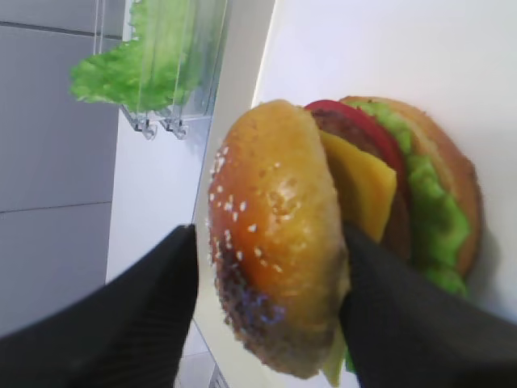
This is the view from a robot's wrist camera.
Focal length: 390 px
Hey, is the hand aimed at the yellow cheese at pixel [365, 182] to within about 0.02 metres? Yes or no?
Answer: no
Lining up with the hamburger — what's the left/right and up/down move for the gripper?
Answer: That's 0.033 metres right and 0.029 metres up.
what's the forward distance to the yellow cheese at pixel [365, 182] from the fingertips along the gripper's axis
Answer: Still 0.010 metres.
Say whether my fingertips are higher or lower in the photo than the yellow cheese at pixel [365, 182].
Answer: In the photo, the fingertips appear lower than the yellow cheese at pixel [365, 182].
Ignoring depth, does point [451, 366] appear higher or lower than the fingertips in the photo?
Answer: In the photo, point [451, 366] appears lower than the fingertips.
